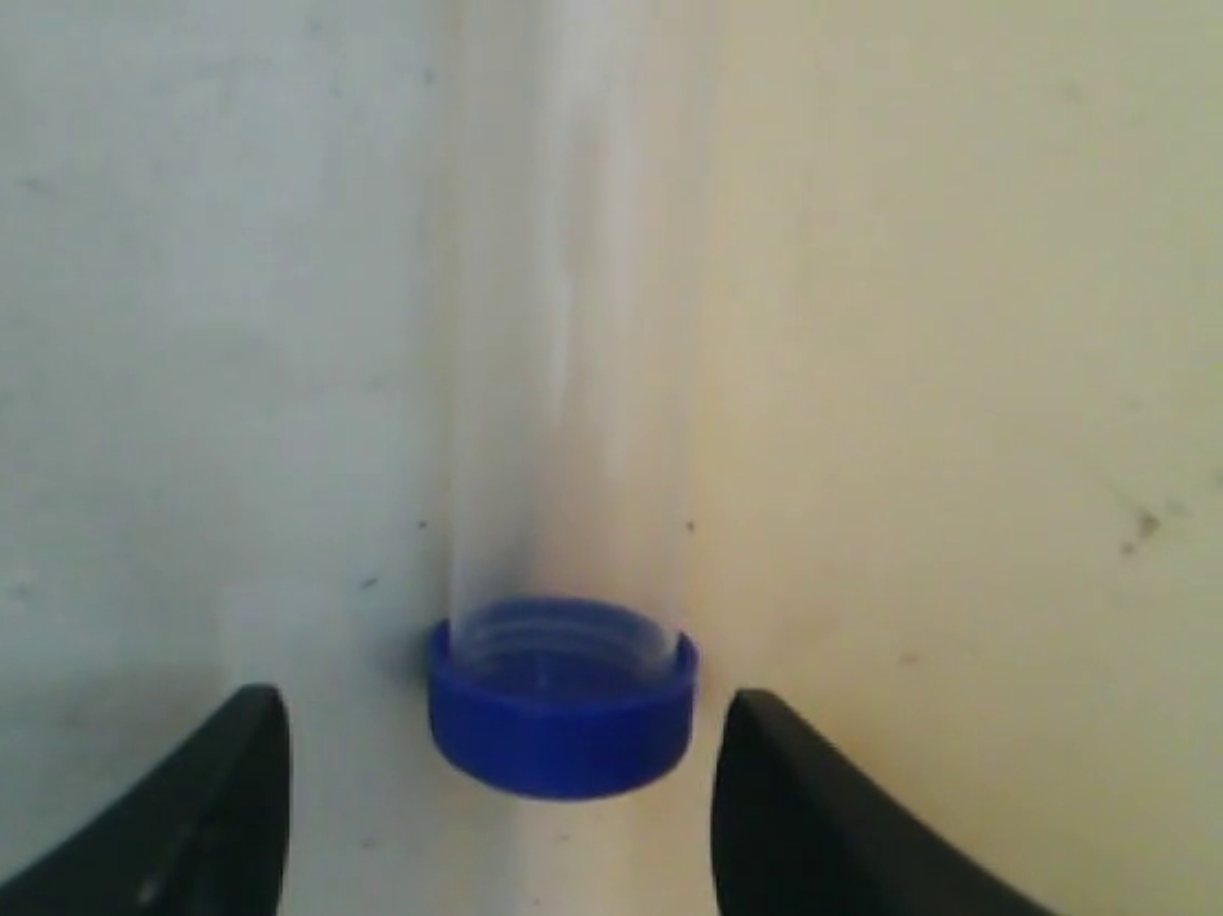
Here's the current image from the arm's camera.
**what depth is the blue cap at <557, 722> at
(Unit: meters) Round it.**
0.12 meters.

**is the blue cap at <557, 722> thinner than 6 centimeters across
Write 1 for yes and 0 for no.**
1

